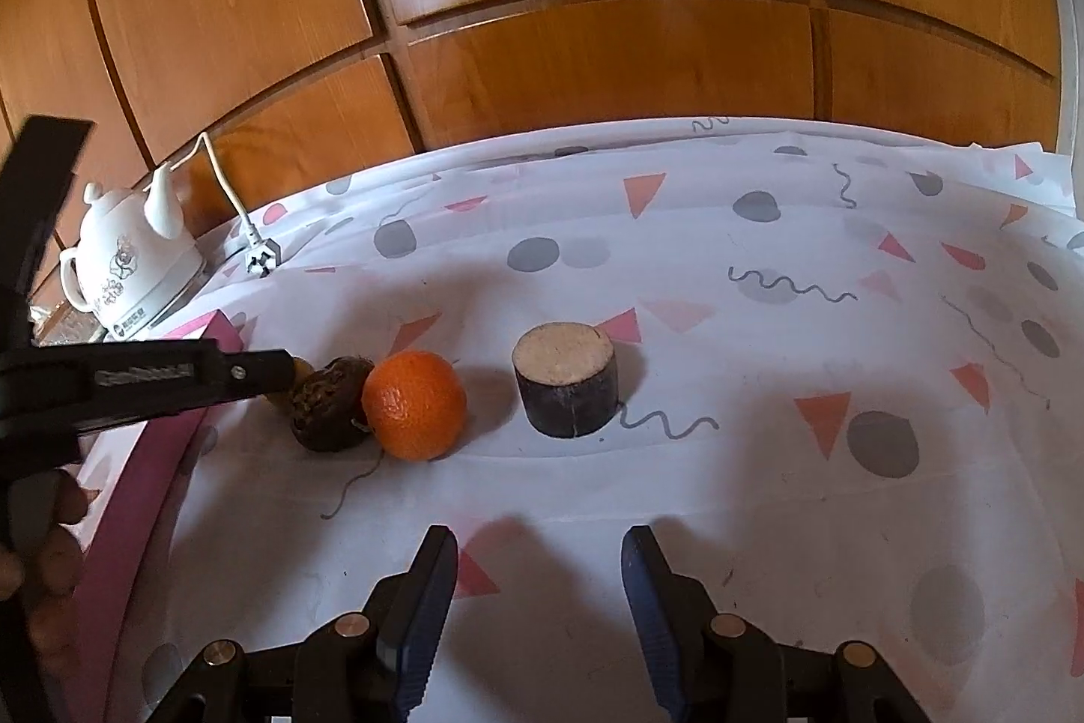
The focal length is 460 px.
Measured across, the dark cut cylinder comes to 3.3 centimetres.
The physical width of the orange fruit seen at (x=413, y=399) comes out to 3.4 centimetres.
